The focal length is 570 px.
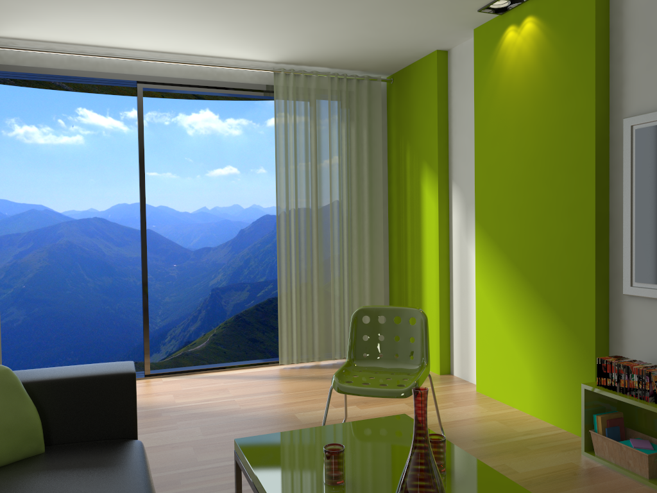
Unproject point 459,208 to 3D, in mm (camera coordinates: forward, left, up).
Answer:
(4518, -1037, 298)

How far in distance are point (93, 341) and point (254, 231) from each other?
3.52m

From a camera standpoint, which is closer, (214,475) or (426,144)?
(214,475)

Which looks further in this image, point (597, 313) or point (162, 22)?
point (162, 22)

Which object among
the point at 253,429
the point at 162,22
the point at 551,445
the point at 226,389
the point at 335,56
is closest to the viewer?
the point at 551,445

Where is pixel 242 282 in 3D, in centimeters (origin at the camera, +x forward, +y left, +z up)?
(1103, 166, -70)

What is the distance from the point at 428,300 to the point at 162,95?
7.75m

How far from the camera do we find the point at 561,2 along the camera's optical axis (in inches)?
130

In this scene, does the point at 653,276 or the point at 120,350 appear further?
the point at 120,350

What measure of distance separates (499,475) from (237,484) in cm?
106

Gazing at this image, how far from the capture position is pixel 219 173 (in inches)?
430

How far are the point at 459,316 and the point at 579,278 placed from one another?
4.67 feet

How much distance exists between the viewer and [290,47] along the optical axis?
4449 mm

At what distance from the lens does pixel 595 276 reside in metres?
3.13

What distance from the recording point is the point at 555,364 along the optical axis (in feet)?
11.3

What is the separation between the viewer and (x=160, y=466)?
2.95 meters

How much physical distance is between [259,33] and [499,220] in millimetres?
2167

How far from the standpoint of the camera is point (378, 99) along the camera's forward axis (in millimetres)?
5219

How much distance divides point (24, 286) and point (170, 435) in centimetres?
762

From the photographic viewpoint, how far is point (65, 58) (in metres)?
4.41

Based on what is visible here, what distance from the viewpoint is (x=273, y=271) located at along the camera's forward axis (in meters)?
11.1

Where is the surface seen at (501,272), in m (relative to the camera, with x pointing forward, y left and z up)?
(3.89, -1.18, -0.18)

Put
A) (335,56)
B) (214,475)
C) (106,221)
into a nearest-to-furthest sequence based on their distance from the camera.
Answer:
(214,475), (335,56), (106,221)
